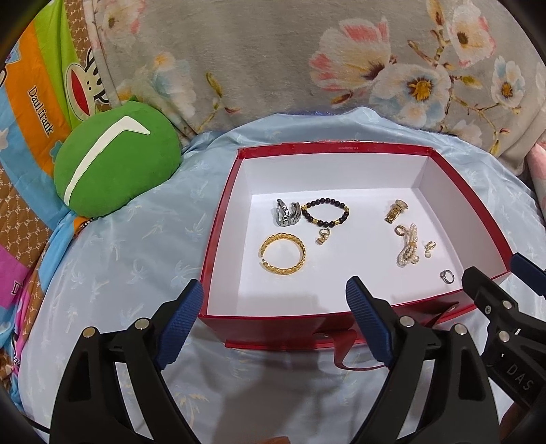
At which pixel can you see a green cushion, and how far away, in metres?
(116, 164), 0.358 metres

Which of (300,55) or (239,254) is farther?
(300,55)

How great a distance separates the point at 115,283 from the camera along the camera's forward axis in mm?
247

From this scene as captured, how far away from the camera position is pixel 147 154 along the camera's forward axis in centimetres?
40.1

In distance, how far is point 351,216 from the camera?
0.975ft

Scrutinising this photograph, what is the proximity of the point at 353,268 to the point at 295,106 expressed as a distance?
38.2 cm

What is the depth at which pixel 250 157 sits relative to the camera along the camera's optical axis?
304mm

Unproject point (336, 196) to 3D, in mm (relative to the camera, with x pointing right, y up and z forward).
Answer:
(103, 42, 330)

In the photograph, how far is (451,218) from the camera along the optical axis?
9.22 inches

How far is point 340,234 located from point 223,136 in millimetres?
370

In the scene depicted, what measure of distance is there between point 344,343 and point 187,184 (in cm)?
38.2

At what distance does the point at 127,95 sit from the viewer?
41.4cm

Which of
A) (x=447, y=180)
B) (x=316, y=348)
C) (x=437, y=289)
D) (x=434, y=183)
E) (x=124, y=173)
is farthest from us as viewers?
(x=124, y=173)

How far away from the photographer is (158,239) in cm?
30.6

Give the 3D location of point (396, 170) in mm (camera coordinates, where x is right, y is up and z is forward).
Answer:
(207, 87, 302)

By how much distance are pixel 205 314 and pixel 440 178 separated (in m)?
0.368

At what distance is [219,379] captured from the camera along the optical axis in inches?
6.30

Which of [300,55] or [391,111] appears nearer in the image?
[300,55]
